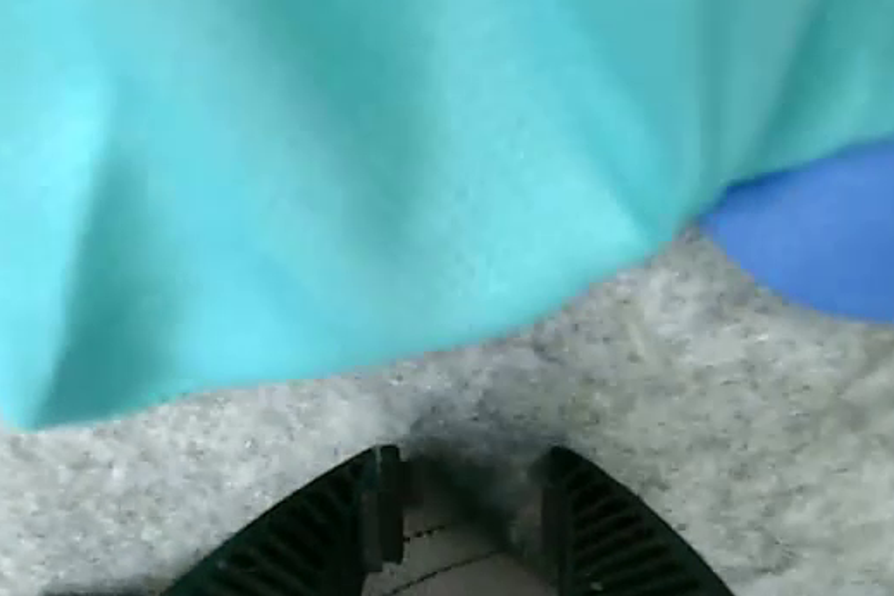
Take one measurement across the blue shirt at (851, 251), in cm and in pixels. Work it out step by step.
True span ~ 2.2 cm
Edge pixels: (851, 150), (851, 316)
Apparent span = 316 - 150 = 166 px
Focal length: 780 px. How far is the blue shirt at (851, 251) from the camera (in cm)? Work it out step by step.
Depth = focal length * true span / apparent span = 780 * 2.2 / 166 = 10.3 cm
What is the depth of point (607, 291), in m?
0.13
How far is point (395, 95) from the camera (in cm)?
9.1
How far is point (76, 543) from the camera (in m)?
0.17
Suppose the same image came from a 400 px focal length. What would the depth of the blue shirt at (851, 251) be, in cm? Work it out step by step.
Depth = focal length * true span / apparent span = 400 * 2.2 / 166 = 5.3 cm
